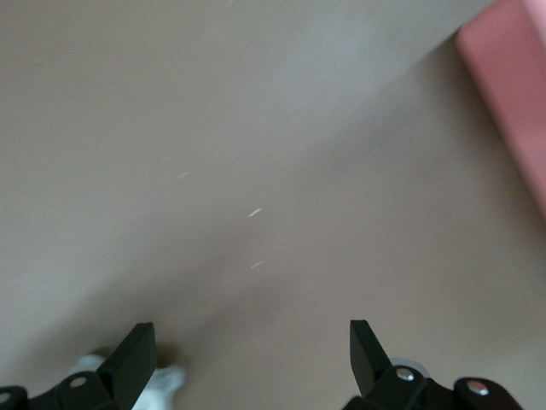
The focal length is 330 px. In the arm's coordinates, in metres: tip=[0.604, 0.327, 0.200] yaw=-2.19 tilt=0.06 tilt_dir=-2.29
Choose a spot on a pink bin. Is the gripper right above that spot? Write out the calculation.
Pink bin: at (501, 44)
Spot straight below the gripper: (252, 238)
Error right in the picture ≈ 0.229 m
Error up in the picture ≈ 0.188 m
Picture right, in the arm's axes = (cos(yaw), sin(yaw)) = (cos(-2.19), sin(-2.19)) = (-0.580, -0.814)
Picture up, in the arm's axes = (-sin(yaw), cos(yaw)) = (0.814, -0.580)
Move = error right × picture right + error up × picture up = 0.229 × (-0.580, -0.814) + 0.188 × (0.814, -0.580) = (0.020, -0.295) m
Goal = tip + move = (0.604, 0.327) + (0.020, -0.295) = (0.624, 0.032) m
Length of the move = √(0.020² + (-0.295)²) = 0.296 m
Lined up (within 0.02 m)? 0.296 ≥ 0.02, so no
